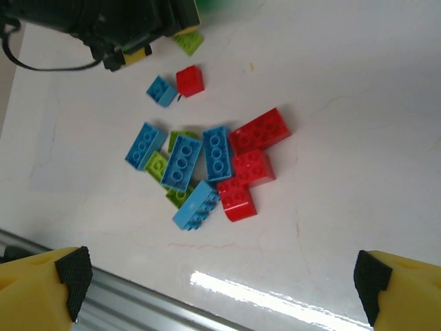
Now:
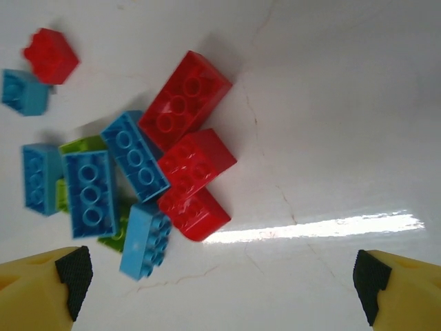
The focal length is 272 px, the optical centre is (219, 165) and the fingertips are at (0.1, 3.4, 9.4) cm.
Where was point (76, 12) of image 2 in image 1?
[215, 64]
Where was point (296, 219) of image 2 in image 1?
[299, 228]
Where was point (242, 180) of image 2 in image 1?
[273, 192]
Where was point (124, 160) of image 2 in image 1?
[208, 152]
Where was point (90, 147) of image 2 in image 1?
[193, 137]
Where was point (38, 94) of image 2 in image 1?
[169, 96]
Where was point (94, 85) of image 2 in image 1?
[206, 105]
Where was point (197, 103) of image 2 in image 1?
[267, 136]
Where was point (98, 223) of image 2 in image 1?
[178, 181]
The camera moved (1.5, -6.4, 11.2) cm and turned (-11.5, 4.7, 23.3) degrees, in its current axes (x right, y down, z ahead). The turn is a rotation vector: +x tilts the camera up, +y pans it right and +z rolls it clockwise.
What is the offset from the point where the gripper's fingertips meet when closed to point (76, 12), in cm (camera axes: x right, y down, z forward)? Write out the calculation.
In image 1: (215, 64)
Lens distortion: small
Without the rotation = (215, 64) rotated by (11.5, -4.7, -23.3) degrees = (136, 12)
Parallax in x = 136 - 76 = 60 px
Pixels from centre = 136 - 219 = -83 px
Depth = (focal length * move right - pixels from centre * move ahead) / parallax = (272 * 1.5 - (-83) * 11.2) / 60 = (408 - (-929.6)) / 60 = 1337.6 / 60 = 22.3 cm
Right of the camera: about -11.9 cm
Down from the camera: about -12.8 cm
From the fingertips = (right, down, depth) - fingertips = (-11.9, -12.8, 22.3) - (0.1, 3.4, 9.4) = (-12.0, -16.2, 12.9) cm
If I closed now, would that point be between the fingertips? no
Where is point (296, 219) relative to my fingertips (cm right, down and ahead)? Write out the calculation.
In image 1: (299, 228)
Lens distortion: small
Without the rotation = (299, 228) rotated by (11.5, -4.7, -23.3) degrees = (282, 142)
Parallax in y = 142 - 219 = -77 px
Pixels from centre = 142 - 165 = -23 px
Depth = (focal length * move down - pixels from centre * move ahead) / parallax = (272 * (-6.4) - (-23) * 11.2) / (-77) = (-1740.8 - (-257.6)) / (-77) = -1483.2 / (-77) = 19.3 cm
Right of the camera = (x - centre x) * depth / focal length = (296 - 219) * 19.3 / 272 = 5.5 cm
Down from the camera = (y - centre y) * depth / focal length = (219 - 165) * 19.3 / 272 = 3.8 cm
From the fingertips = (right, down, depth) - fingertips = (5.5, 3.8, 19.3) - (0.1, 3.4, 9.4) = (5.4, 0.4, 9.9) cm
If I closed now, would that point be between the fingertips? no
